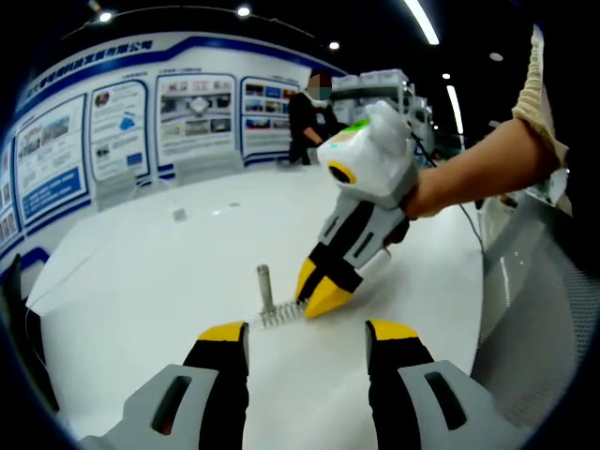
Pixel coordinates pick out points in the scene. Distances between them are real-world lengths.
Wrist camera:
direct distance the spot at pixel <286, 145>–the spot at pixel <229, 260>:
259 centimetres
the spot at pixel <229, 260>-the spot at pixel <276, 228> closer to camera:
the spot at pixel <229, 260>
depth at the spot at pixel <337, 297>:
17 centimetres
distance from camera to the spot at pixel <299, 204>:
54 centimetres
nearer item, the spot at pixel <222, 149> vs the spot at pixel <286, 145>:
the spot at pixel <222, 149>
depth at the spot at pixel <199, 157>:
97 centimetres
